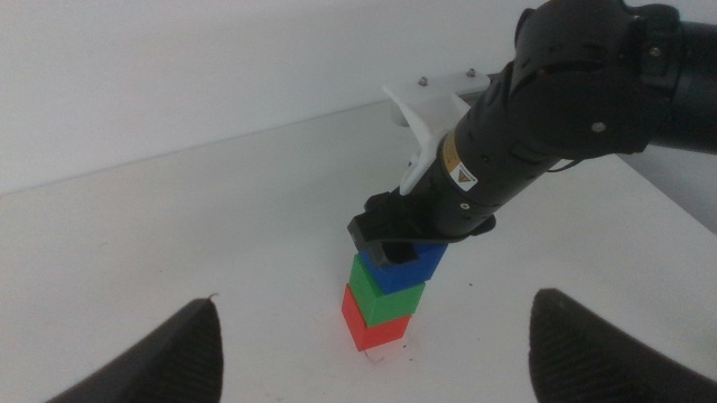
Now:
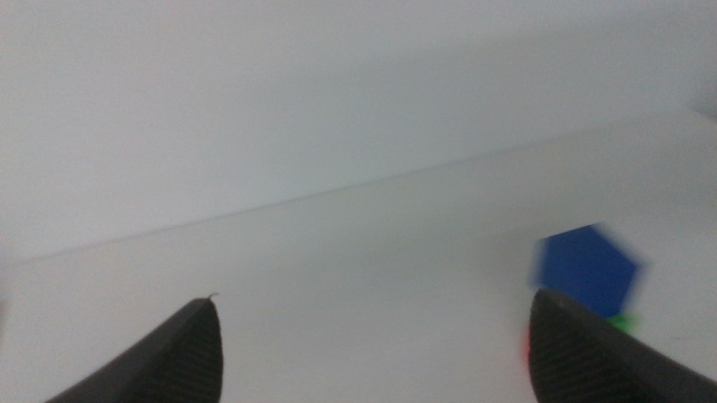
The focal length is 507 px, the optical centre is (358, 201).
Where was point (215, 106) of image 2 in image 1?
[14, 74]
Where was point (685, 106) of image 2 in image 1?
[496, 71]
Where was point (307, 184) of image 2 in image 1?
[134, 151]
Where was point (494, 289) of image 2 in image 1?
[322, 254]
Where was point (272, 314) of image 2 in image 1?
[99, 296]
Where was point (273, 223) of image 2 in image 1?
[97, 196]
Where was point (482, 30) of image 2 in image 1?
out of view
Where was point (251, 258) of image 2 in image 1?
[72, 236]
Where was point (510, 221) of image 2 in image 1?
[340, 186]
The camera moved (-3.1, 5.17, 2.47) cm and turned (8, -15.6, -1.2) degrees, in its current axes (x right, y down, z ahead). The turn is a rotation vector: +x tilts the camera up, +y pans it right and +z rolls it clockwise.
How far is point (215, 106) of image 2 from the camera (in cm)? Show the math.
In image 1: (14, 74)
Lens distortion: small
Without the rotation = (14, 74) rotated by (-8, 15.6, 1.2) degrees = (195, 154)
Shift in y = 154 - 106 = 48 px
Pixels from centre = 154 - 201 = -47 px
Depth = (focal length * move down - pixels from centre * move ahead) / shift = (507 * 5.17 - (-47) * 2.47) / 48 = (2621.19 - (-116.09)) / 48 = 2737.28 / 48 = 57.0 cm
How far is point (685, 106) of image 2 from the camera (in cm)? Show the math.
In image 1: (496, 71)
Lens distortion: small
Without the rotation = (496, 71) rotated by (-8, 15.6, 1.2) degrees = (657, 138)
Shift in y = 138 - 106 = 32 px
Pixels from centre = 138 - 201 = -63 px
Depth = (focal length * move down - pixels from centre * move ahead) / shift = (507 * 5.17 - (-63) * 2.47) / 32 = (2621.19 - (-155.61)) / 32 = 2776.8 / 32 = 86.8 cm
